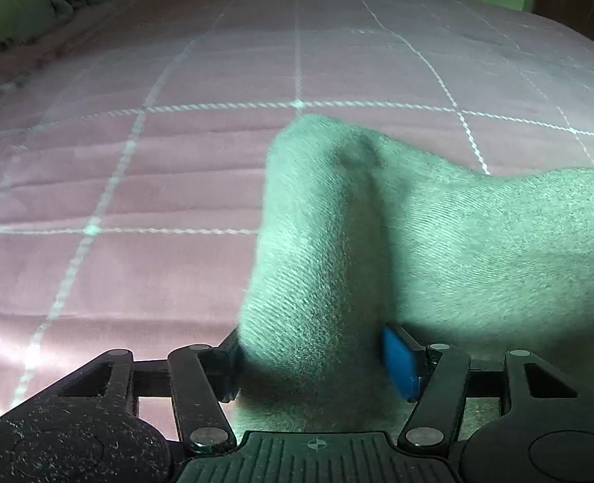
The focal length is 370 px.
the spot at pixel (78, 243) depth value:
24.5cm
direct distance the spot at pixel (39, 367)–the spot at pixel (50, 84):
51.4cm
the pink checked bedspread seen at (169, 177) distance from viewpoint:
28.6cm
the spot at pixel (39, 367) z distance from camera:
17.9cm
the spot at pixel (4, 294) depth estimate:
21.7cm
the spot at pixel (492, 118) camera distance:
33.0cm
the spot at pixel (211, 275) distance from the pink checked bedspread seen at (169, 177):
11.1cm
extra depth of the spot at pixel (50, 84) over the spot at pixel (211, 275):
25.2cm
